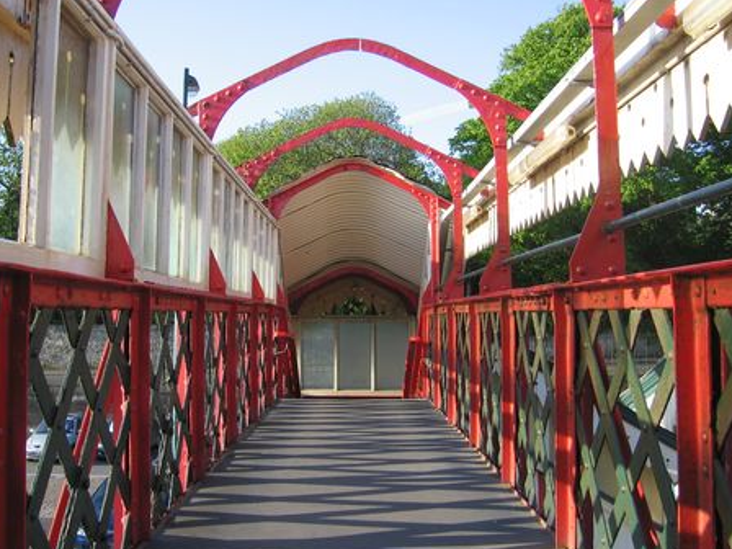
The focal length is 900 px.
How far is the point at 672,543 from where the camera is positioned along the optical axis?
284 centimetres

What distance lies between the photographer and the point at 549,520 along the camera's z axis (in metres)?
4.53

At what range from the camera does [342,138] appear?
44.1 m

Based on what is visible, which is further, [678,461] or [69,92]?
[69,92]

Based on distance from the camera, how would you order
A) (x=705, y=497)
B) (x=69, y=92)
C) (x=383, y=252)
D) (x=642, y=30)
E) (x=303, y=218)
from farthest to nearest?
(x=383, y=252), (x=303, y=218), (x=642, y=30), (x=69, y=92), (x=705, y=497)

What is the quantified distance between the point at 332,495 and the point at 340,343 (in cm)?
1742

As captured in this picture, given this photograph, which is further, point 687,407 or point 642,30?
point 642,30

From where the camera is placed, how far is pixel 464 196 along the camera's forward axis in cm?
1235

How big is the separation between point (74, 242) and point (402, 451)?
13.1 ft

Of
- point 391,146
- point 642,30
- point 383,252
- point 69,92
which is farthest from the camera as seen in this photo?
point 391,146

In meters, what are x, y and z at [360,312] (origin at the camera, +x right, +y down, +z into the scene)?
(-0.16, 1.00, 23.55)

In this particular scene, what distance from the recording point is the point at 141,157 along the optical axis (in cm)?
482

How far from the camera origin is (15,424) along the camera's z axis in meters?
2.41

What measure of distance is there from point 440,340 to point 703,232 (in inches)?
604

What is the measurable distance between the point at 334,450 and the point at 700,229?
1909cm

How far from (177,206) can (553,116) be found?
113 inches

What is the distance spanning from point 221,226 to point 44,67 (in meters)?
5.18

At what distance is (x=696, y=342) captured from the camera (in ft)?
8.15

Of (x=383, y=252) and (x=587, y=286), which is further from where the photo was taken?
(x=383, y=252)

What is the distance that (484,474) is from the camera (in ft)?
19.8

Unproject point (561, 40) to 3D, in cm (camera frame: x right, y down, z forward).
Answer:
(667, -803, 3090)

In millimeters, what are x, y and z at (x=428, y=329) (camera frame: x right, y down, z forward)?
(914, 796, 13233)

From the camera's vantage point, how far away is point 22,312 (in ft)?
7.94
